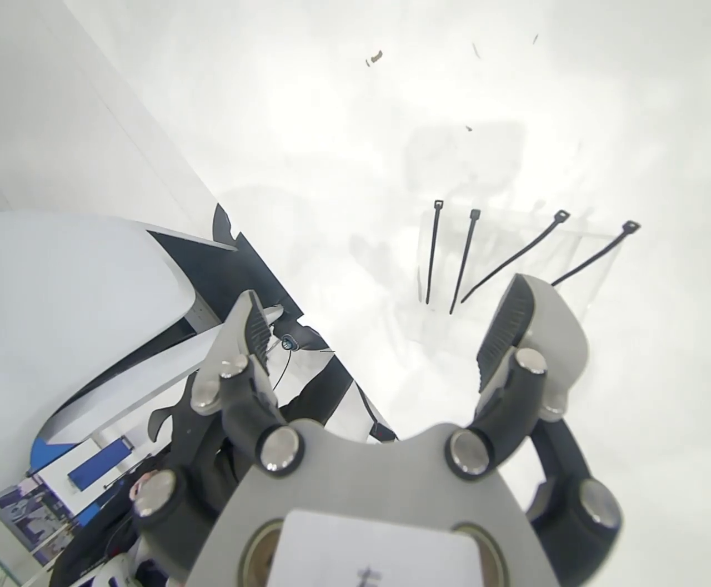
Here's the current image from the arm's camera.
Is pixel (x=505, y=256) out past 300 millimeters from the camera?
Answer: no
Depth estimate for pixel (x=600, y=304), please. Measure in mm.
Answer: 156 millimeters
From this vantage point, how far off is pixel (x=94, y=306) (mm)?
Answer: 232 millimeters
